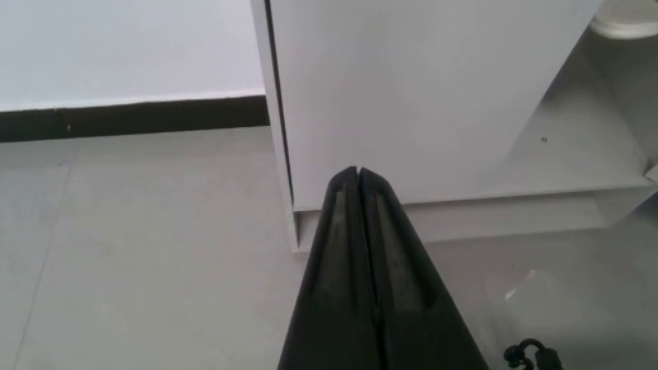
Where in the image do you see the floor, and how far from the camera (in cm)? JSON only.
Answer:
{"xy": [110, 282], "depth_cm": 52.5}

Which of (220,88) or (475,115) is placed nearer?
(475,115)

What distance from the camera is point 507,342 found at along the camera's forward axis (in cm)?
50.2

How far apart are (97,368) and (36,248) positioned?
195mm

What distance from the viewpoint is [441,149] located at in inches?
15.19

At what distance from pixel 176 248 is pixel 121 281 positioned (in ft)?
0.26

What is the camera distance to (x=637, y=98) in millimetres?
496

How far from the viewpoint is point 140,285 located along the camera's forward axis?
524 mm

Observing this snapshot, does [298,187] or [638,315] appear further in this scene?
[638,315]

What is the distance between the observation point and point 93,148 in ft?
2.09

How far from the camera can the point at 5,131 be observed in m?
0.62

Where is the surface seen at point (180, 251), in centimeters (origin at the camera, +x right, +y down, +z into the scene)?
(-20.1, 8.9, 55.0)

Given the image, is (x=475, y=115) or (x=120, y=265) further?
(x=120, y=265)

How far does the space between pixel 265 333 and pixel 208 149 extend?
29.6cm

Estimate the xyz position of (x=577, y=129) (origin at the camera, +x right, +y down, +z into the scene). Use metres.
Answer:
(0.306, -0.069, 0.514)

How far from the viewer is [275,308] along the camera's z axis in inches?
20.22

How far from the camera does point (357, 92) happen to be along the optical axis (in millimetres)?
316

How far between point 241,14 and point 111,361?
1.468 feet
